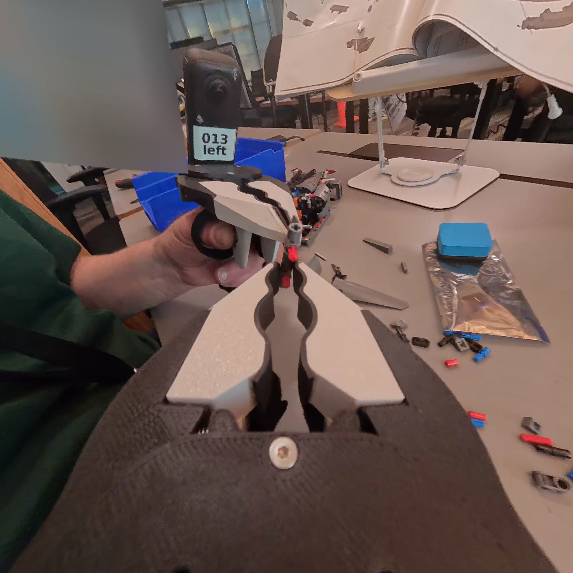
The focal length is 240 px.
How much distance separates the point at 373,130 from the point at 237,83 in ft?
12.74

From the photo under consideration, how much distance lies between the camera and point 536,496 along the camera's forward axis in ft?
0.47

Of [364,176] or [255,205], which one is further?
[364,176]

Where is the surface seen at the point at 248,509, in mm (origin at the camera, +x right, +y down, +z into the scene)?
(-7, 39, 42)

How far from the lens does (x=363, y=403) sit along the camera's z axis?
6.3 cm

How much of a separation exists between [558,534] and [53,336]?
13.74 inches

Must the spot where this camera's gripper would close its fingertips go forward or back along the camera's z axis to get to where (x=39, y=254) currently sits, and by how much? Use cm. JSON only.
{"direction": "forward", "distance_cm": 6.4}

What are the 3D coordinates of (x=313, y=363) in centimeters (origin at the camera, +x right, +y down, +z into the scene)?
(0.8, 2.3, 7.4)

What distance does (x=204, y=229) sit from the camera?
195mm

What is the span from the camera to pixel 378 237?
1.189ft

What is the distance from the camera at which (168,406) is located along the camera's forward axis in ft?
0.20

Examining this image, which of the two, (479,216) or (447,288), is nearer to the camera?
(447,288)

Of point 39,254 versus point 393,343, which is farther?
point 39,254

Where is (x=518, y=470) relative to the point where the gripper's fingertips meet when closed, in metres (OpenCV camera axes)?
(0.149, 0.133, 0.002)

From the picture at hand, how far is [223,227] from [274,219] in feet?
0.19

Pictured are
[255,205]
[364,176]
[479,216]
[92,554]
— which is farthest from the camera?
[364,176]

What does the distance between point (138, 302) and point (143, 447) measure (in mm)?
286

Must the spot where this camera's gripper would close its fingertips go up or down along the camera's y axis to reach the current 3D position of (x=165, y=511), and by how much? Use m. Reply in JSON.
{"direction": "down", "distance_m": 0.054}

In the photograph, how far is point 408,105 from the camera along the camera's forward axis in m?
2.20

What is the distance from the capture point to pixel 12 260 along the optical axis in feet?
0.64

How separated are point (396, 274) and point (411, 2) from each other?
14.85 inches

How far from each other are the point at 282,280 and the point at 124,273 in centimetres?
22.7

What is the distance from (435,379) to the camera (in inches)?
2.72

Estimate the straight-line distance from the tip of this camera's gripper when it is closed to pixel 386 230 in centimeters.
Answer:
27.6

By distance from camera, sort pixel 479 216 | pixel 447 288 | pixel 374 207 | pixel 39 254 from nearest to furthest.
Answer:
pixel 39 254 → pixel 447 288 → pixel 479 216 → pixel 374 207

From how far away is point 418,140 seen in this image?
2.048 ft

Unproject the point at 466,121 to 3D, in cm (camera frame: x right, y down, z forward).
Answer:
(180.8, -165.8, 241.7)
